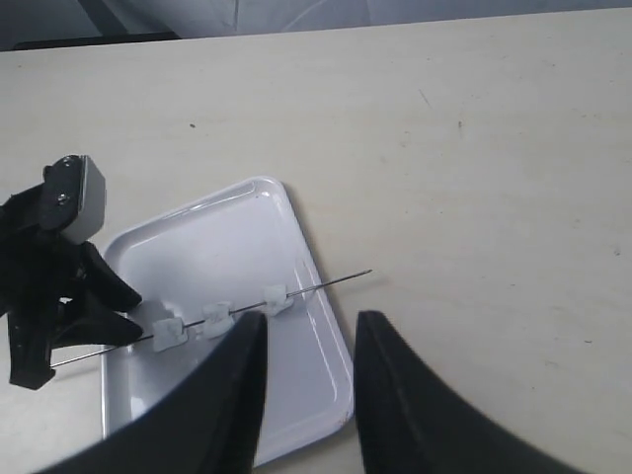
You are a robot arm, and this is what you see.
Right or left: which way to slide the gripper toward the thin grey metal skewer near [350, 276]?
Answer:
right
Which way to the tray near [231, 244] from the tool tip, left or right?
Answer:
left
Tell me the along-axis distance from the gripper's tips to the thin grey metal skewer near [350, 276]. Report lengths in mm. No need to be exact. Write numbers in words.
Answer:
two hundred seventy millimetres
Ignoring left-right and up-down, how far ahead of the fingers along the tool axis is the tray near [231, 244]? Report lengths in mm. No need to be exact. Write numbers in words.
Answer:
three hundred thirty millimetres
